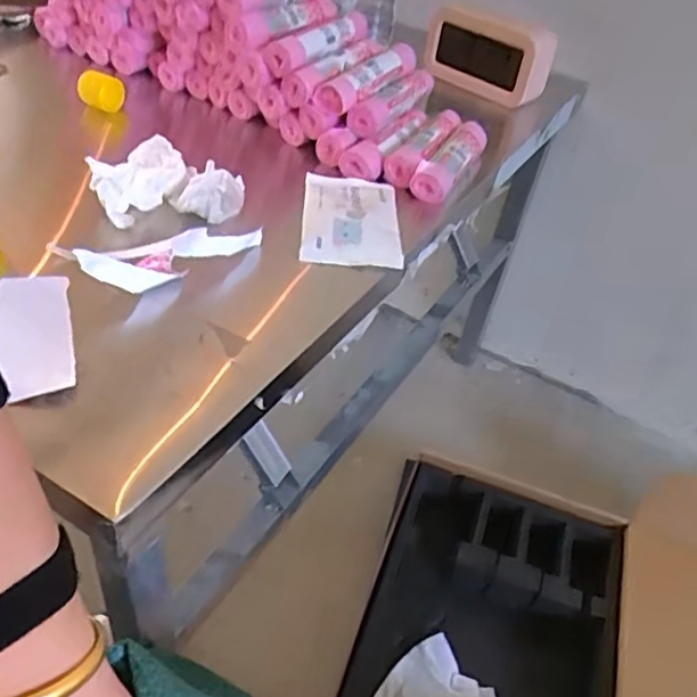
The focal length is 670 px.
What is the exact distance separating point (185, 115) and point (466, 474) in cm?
53.8

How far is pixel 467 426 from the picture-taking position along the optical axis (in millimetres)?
1046

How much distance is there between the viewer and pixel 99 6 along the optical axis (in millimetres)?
654

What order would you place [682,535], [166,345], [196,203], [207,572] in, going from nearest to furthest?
[166,345]
[196,203]
[207,572]
[682,535]

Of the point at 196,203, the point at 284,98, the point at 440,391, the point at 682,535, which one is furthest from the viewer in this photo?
the point at 440,391

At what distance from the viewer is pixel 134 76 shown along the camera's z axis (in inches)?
27.47

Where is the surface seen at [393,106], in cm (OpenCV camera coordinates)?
(4.2, -22.3, 61.5)

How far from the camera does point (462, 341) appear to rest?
1.207 m

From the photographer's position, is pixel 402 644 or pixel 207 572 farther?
pixel 402 644

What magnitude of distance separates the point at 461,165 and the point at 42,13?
49.8 centimetres

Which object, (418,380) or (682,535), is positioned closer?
(682,535)

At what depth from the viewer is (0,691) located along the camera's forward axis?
0.253 m

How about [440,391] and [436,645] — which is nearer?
[436,645]

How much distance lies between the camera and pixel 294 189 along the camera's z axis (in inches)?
25.24

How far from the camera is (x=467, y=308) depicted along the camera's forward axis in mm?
1169

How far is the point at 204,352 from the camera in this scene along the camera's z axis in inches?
15.53

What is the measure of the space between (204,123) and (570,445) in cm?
68.5

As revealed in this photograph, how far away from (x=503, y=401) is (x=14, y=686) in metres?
0.932

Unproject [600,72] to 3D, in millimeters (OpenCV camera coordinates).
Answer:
(319, -349, 842)

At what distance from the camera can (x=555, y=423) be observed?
1.040m

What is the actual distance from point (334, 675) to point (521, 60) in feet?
2.333

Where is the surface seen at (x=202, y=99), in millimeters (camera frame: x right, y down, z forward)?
(-150, -255, 684)

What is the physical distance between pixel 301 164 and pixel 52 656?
0.479 m
